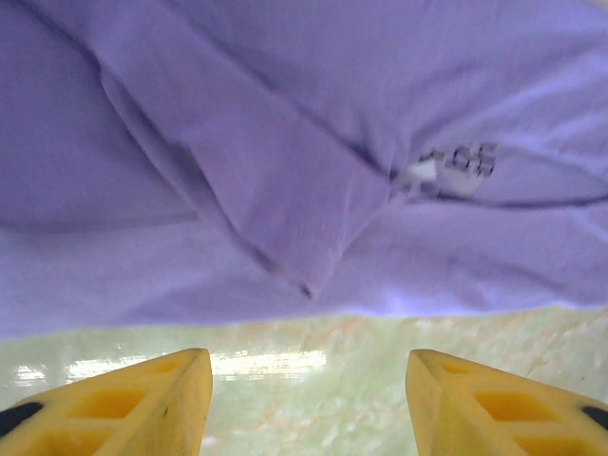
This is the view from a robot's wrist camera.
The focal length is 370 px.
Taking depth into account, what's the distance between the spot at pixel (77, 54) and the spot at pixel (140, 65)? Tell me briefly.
Straight line: 2.2 cm.
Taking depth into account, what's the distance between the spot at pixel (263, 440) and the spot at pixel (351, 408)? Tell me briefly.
Straight line: 5.8 cm.
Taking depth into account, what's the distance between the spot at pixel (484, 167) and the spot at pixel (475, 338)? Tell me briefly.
Straight line: 12.5 cm.
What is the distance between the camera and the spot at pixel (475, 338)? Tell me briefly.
It's roughly 27.3 cm from the lens.
